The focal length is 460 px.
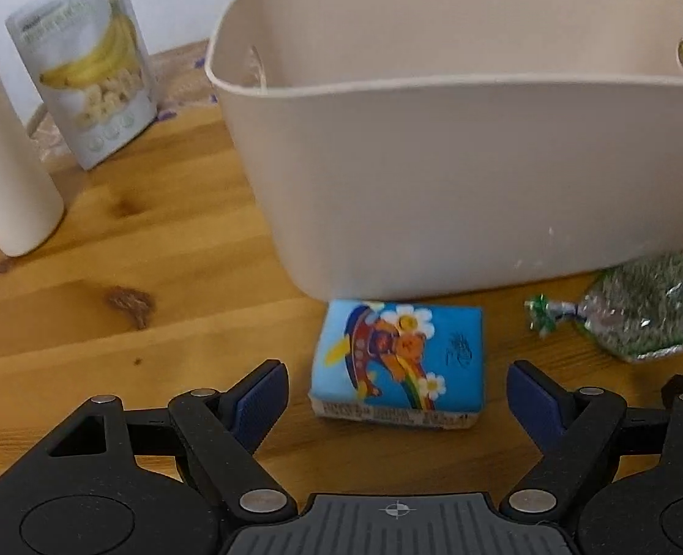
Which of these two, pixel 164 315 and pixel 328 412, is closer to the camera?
pixel 328 412

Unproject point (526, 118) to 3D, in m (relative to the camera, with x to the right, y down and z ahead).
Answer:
(0.053, -0.046, 0.119)

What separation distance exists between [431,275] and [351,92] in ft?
0.305

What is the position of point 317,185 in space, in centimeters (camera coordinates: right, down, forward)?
(-0.8, -2.9, 14.3)

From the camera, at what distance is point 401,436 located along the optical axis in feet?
0.569

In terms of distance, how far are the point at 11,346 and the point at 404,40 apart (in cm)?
33.0

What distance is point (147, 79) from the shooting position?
0.356 metres

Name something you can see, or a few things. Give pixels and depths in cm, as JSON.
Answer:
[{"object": "small blue tissue pack", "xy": [401, 360], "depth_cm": 17.0}, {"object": "beige bin", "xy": [497, 175], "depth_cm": 13.9}, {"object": "table", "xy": [94, 237], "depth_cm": 27.7}, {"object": "banana snack pouch", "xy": [89, 60], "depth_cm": 29.3}]

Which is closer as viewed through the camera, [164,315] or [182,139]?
[164,315]

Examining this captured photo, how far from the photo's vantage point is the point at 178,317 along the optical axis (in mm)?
226

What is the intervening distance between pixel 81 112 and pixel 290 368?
0.274 m

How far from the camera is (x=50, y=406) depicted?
7.85 inches

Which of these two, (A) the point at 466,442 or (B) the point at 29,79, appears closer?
(A) the point at 466,442

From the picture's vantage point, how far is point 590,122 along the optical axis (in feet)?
0.393

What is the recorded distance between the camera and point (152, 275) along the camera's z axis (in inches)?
9.74

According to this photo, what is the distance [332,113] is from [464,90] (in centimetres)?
3.7

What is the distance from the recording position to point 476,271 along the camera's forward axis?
184 millimetres

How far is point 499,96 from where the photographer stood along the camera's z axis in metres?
0.113
